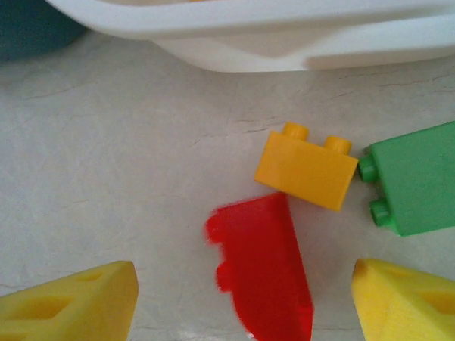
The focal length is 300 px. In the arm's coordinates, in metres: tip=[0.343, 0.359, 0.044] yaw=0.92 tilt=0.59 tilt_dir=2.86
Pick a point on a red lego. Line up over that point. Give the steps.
Red lego: pixel (261, 268)
Spot straight below the gripper: (247, 271)
Offset right in the image ≈ 0.004 m
Offset up in the image ≈ 0.001 m
Image right, in the arm's axes = (cos(yaw), sin(yaw)) = (cos(0.92), sin(0.92)) = (0.606, 0.796)
Image up, in the arm's axes = (-sin(yaw), cos(yaw)) = (-0.796, 0.606)
Move = offset right × image right + offset up × image up = 0.004 × (0.606, 0.796) + 0.001 × (-0.796, 0.606) = (0.002, 0.004) m
Goal = tip + move = (0.343, 0.359) + (0.002, 0.004) = (0.345, 0.363) m
Length of the move = √(0.002² + 0.004²) = 0.004 m
Lined up to begin with (within 0.02 m)? 0.004 < 0.02, so yes
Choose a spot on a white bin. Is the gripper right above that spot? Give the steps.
White bin: pixel (303, 26)
Spot straight below the gripper: (247, 271)
Offset right in the image ≈ 0.022 m
Offset up in the image ≈ 0.059 m
Image right, in the arm's axes = (cos(yaw), sin(yaw)) = (cos(0.92), sin(0.92)) = (0.606, 0.796)
Image up, in the arm's axes = (-sin(yaw), cos(yaw)) = (-0.796, 0.606)
Move = offset right × image right + offset up × image up = 0.022 × (0.606, 0.796) + 0.059 × (-0.796, 0.606) = (-0.034, 0.053) m
Goal = tip + move = (0.343, 0.359) + (-0.034, 0.053) = (0.309, 0.412) m
Length of the move = √((-0.034)² + 0.053²) = 0.063 m
Lined up (within 0.02 m)? 0.063 ≥ 0.02, so no
